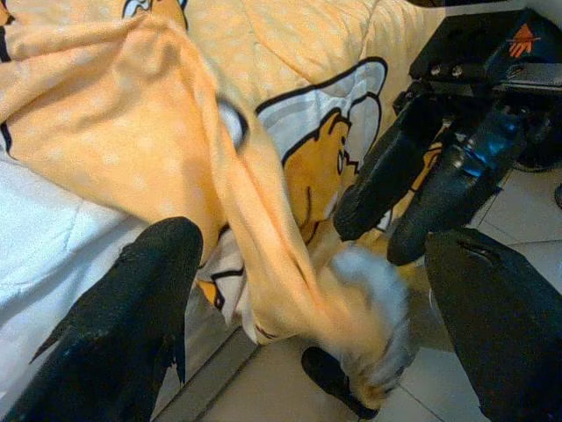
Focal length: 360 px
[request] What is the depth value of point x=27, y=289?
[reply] approximately 25 centimeters
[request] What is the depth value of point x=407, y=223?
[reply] approximately 14 centimeters
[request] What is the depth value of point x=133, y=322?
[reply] approximately 6 centimeters
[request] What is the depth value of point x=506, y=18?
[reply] approximately 13 centimeters
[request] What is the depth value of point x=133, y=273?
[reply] approximately 7 centimeters
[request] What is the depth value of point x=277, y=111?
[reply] approximately 35 centimeters
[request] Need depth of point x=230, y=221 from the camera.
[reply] approximately 26 centimeters
